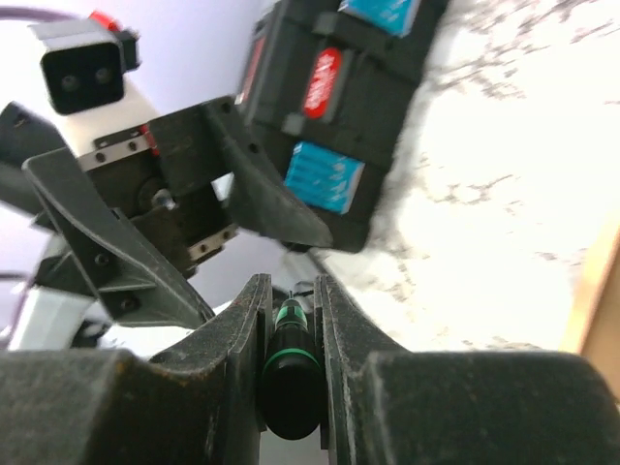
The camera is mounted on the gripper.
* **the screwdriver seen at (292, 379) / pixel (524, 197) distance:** 31.7 cm
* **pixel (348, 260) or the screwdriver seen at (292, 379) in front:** The screwdriver seen at (292, 379)
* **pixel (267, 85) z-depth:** 44.5 cm
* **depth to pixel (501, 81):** 38.5 cm
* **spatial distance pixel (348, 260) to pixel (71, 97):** 42.7 cm
